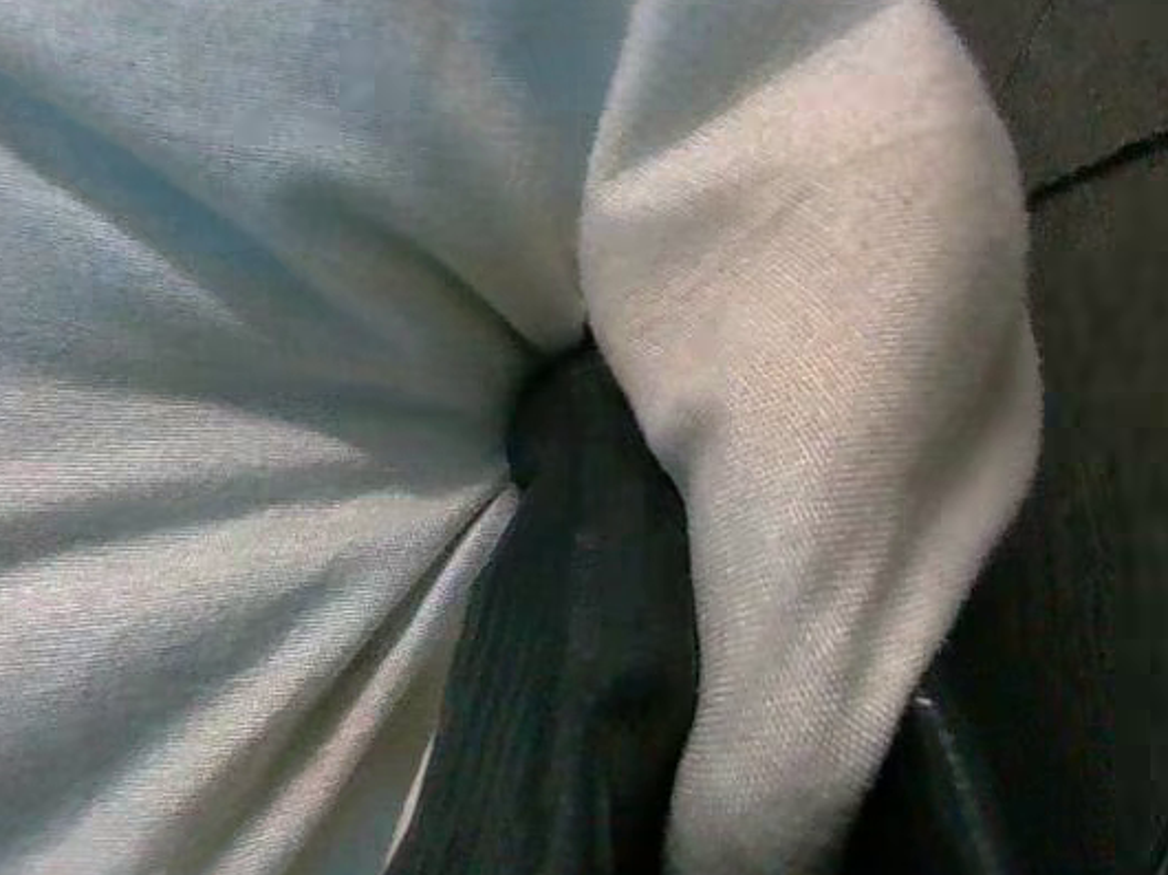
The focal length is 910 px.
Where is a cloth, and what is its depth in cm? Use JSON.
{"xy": [569, 693], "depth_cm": 5.4}
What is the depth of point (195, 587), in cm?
8.1
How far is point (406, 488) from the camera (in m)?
0.093
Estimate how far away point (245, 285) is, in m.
0.079
